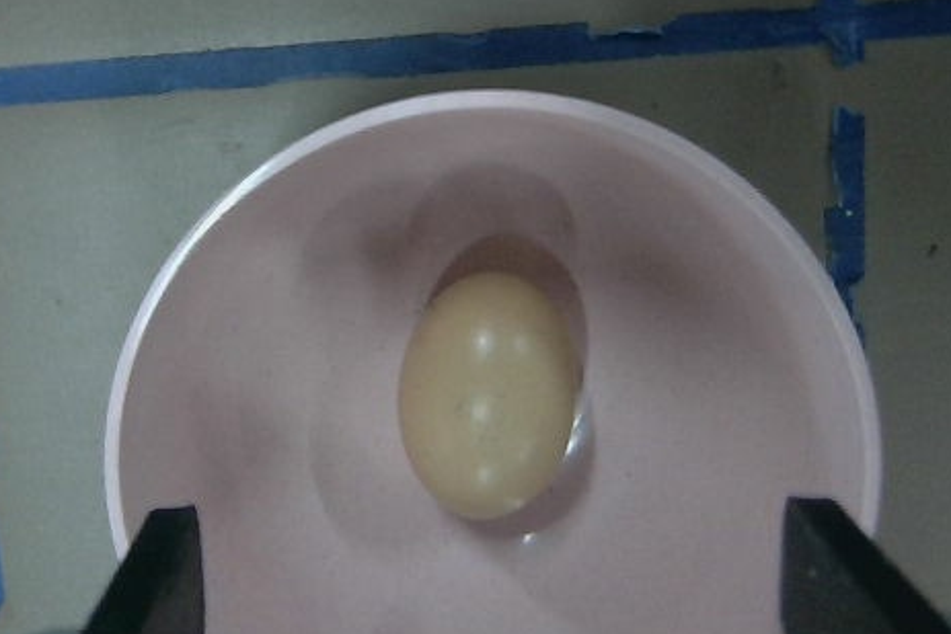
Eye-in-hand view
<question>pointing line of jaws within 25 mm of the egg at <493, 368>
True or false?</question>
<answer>true</answer>
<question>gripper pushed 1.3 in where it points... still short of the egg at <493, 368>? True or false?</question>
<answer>true</answer>
